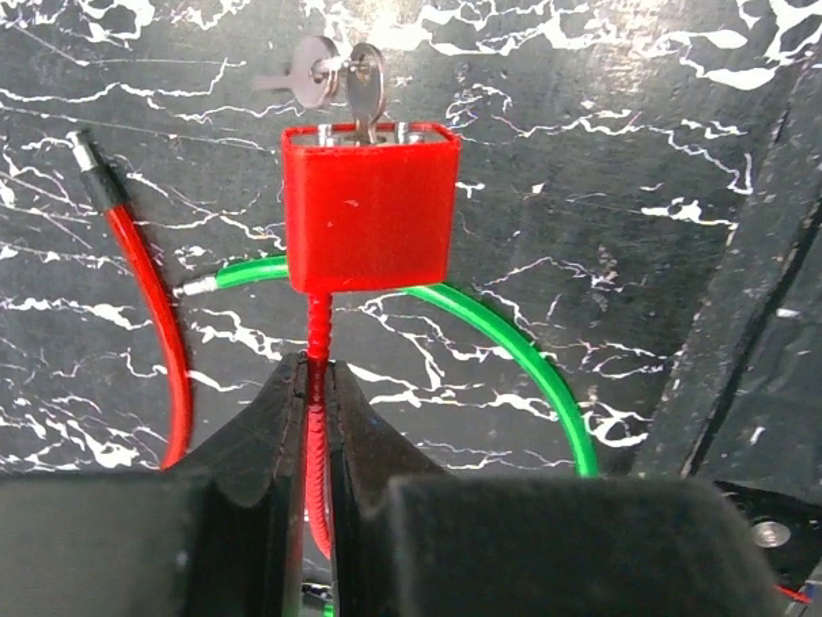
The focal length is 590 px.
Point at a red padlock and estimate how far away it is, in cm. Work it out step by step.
Location: (370, 195)
Edges: (286, 211), (453, 203)
Size in the image = sqrt((453 - 286)^2 + (211 - 203)^2) = 167 px
Real size ≈ 3.2 cm
Distance from the camera = focal length * real size / size in the image = 590 * 3.2 / 167 = 11.3 cm
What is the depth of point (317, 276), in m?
0.117
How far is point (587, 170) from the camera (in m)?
0.292
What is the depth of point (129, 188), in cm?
35.1
